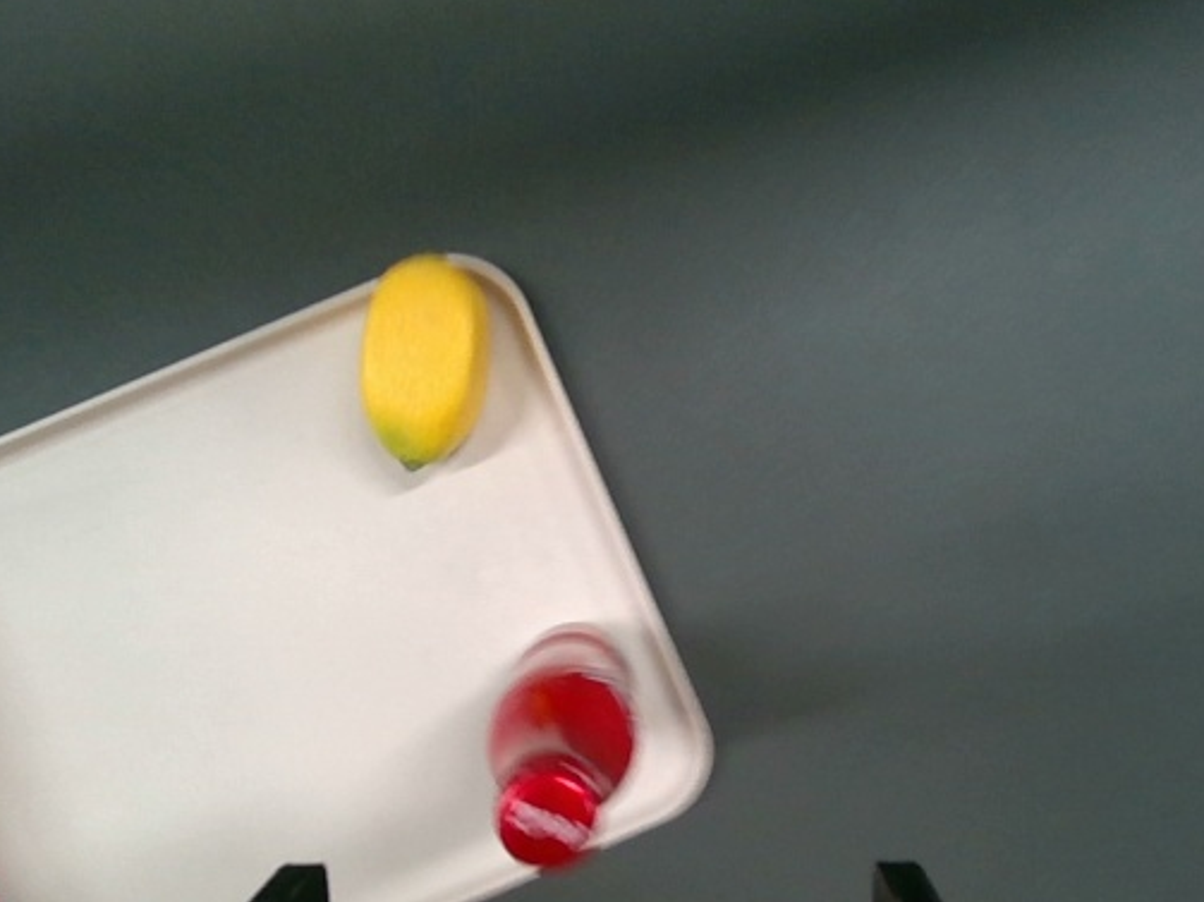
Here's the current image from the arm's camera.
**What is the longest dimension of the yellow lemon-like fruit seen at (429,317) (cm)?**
I'd guess 8 cm.

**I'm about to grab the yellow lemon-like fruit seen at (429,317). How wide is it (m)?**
Roughly 0.05 m.

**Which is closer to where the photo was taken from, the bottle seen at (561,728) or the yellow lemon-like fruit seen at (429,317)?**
The closer one is the bottle.

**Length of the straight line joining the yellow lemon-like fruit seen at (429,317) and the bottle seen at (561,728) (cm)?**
17 cm or so.

